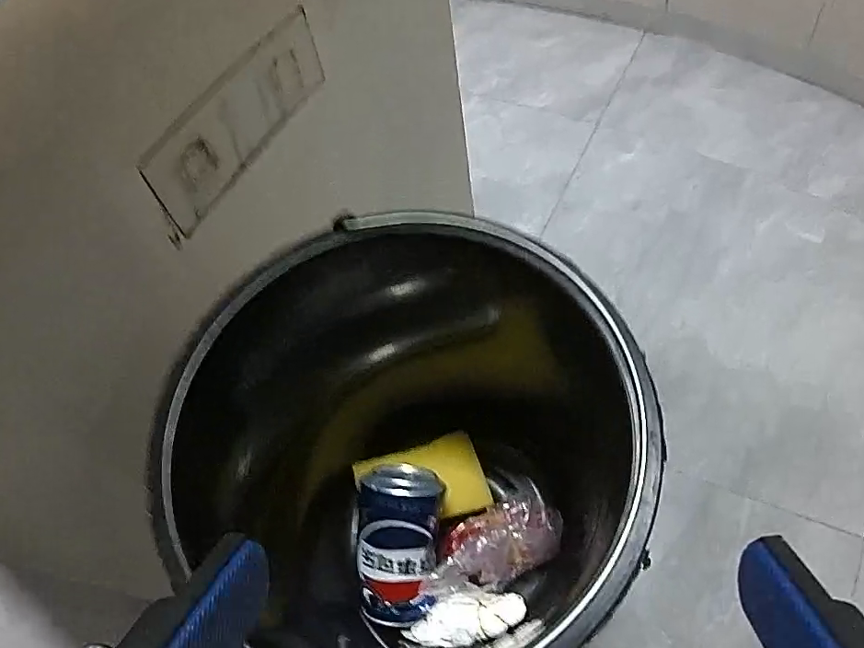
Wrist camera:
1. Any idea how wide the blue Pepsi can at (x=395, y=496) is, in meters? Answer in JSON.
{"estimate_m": 0.056}
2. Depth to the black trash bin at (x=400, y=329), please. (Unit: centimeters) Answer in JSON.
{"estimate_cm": 35.1}
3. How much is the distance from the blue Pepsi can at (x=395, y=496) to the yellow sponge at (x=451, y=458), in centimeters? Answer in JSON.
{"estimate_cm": 7.7}
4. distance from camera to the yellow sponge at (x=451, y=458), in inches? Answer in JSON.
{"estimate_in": 17.8}
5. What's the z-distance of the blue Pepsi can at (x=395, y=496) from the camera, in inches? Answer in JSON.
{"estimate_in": 15.1}
